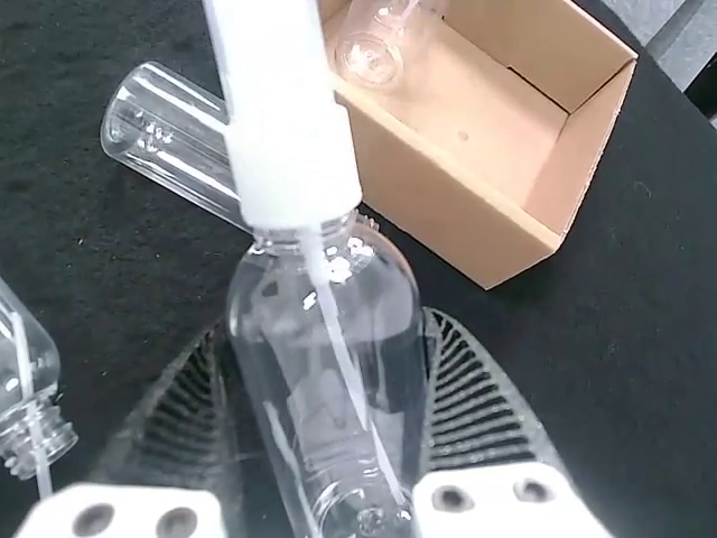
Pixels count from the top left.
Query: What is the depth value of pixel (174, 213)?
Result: 21.7 centimeters.
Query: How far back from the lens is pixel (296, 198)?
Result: 8.5 centimeters.
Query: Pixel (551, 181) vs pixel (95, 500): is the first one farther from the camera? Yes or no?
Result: Yes.
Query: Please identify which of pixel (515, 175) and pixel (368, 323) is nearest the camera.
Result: Pixel (368, 323).
